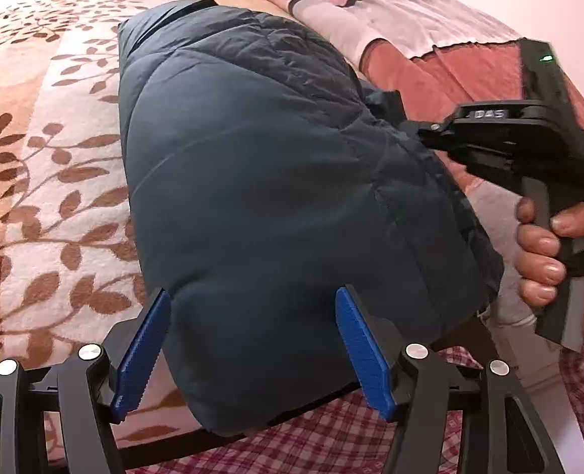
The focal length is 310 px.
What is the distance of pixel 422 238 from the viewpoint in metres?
0.139

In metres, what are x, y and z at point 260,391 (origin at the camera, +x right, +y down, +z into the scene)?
(-0.011, 0.062, 0.110)

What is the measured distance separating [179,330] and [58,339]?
9.8cm

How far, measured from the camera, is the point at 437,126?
21.2cm

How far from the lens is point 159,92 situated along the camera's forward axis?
13.6 cm

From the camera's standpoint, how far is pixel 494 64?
57.0 cm

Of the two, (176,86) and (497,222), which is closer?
(176,86)

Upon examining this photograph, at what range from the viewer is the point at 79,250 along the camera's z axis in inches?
6.74

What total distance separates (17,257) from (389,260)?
227 mm

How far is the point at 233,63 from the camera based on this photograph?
13.8 centimetres

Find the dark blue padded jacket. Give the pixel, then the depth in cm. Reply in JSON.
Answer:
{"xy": [267, 177], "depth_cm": 12.1}

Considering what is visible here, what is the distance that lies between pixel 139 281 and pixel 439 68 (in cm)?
73.6

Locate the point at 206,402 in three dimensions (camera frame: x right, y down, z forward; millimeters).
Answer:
(-33, 70, 111)

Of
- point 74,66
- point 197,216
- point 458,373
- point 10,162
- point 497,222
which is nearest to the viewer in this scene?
point 458,373

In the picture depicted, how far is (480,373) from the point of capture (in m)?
0.072

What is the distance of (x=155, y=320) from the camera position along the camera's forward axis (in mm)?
94

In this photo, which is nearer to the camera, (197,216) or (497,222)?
(197,216)

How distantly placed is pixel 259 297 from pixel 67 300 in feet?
0.438
